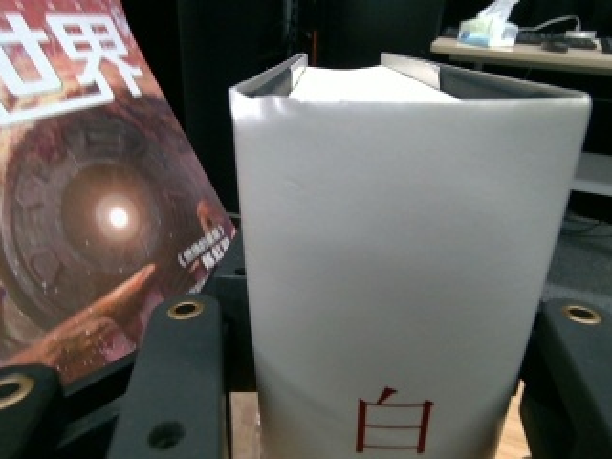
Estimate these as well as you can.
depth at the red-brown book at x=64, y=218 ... 6.7 in
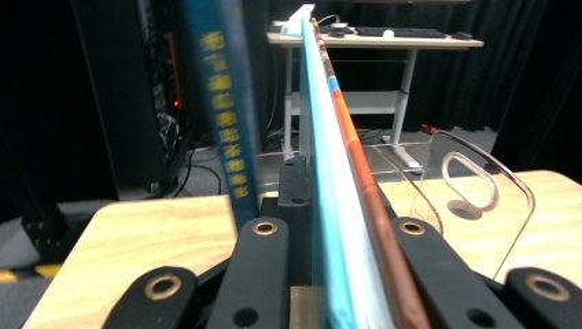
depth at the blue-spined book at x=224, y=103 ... 2.7 in
